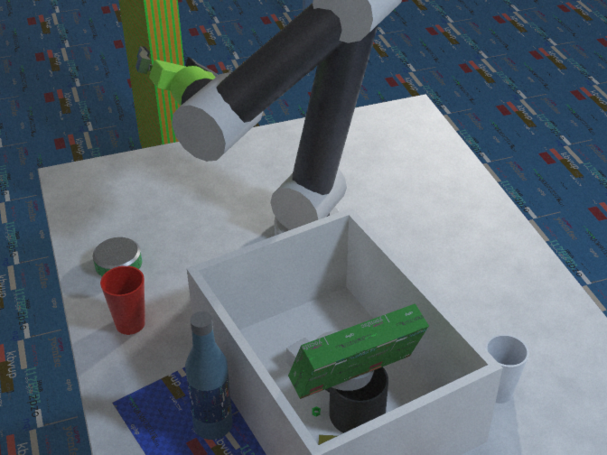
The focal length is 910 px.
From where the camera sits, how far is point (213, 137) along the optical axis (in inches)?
54.59

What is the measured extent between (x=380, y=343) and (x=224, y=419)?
10.99 inches

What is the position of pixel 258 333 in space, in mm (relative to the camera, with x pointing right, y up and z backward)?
(-75, -179, -1530)

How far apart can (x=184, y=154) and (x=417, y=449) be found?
2.955 ft

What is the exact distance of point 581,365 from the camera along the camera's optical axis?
58.15 inches

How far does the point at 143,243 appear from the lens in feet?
5.607

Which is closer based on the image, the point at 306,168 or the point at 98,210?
the point at 306,168

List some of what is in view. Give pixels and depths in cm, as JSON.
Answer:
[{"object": "cup", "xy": [509, 356], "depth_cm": 141.4}, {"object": "bottle", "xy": [208, 381], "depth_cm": 128.1}, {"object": "can", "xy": [116, 255], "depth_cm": 163.3}, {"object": "box", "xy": [357, 350], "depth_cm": 122.7}]

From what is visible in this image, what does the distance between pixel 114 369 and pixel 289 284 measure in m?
0.318

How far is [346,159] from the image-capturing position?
190.7 cm

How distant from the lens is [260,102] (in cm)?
139.3

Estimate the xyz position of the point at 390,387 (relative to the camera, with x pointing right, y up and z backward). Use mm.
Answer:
(138, -254, -1440)

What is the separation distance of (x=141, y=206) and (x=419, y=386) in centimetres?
68.1

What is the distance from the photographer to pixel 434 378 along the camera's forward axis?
1422 millimetres

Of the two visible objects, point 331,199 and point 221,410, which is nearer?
point 221,410

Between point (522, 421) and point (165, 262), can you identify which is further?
point (165, 262)

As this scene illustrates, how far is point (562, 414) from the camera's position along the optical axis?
1.401m

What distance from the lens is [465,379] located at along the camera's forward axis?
4.061 ft
